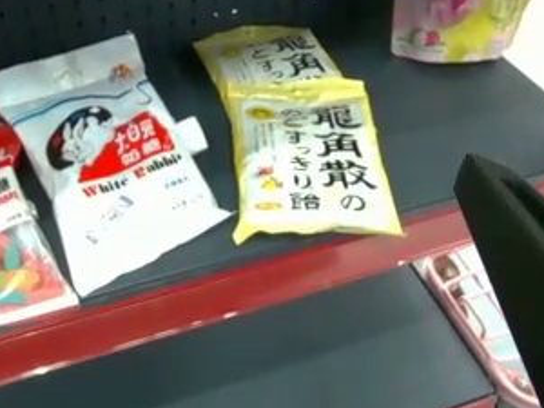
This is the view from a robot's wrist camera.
> Say the depth of the point at 274,120. Round it.
The range from the camera to the point at 274,120 is 55 cm.
> Identify whichever of the point at 233,129 and the point at 272,269 lies farther from the camera.
Between the point at 272,269 and the point at 233,129, the one that lies farther from the camera is the point at 233,129.
> From the viewpoint of this shot, is the point at 341,289 under 200 cm away?
yes
> Does the camera see the point at 437,29 from a shorter distance than the point at 236,390?
yes
> The point at 229,191 is how far from the camera? Round it.
The camera is separated from the point at 229,191 by 51 cm.
